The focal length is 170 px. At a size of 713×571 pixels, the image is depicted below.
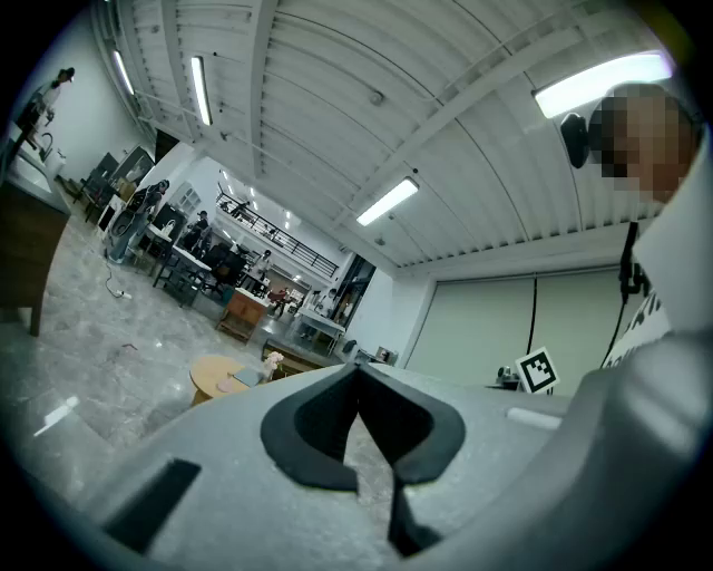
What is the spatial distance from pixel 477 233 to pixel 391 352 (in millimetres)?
2394

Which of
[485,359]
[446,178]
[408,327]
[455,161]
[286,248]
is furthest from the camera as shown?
[286,248]

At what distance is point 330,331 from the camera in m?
4.171

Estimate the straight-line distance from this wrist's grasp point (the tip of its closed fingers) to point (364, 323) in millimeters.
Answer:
4212

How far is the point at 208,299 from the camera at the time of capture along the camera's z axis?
2.441 m

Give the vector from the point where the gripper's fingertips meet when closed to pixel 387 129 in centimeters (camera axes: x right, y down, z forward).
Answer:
(30.3, -159.1, 125.2)

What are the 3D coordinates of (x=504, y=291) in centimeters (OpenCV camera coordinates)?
(218.8, 16.5, 202.5)

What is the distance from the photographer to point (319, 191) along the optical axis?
2765 millimetres

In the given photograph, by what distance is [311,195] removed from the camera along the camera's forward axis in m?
2.979

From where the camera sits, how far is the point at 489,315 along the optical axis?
2.061m

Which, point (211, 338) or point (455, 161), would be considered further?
point (211, 338)

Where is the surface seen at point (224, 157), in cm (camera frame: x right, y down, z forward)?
(-271.0, -252.3, 245.1)

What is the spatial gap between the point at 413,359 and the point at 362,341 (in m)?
1.459

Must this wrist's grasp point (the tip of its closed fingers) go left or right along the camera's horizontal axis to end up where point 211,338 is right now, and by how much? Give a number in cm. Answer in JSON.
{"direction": "left", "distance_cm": 202.1}

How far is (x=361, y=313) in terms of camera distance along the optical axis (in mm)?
4581

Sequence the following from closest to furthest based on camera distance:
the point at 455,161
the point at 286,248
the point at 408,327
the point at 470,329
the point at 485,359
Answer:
the point at 455,161 → the point at 485,359 → the point at 470,329 → the point at 408,327 → the point at 286,248

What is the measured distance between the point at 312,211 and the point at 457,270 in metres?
2.976

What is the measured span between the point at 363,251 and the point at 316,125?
8.427 ft

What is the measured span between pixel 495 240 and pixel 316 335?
4.476 meters

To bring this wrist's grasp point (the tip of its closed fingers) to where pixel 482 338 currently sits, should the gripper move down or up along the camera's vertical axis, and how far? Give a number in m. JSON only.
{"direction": "down", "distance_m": 0.765}

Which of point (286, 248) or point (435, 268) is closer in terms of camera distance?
point (435, 268)

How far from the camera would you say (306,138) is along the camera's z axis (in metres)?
1.805

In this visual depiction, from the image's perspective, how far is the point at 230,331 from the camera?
244.9cm

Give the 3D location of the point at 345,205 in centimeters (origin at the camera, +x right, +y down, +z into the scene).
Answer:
(-16.8, -118.1, 251.8)

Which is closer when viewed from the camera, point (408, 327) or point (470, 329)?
point (470, 329)

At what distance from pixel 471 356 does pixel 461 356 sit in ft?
0.498

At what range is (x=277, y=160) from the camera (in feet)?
6.930
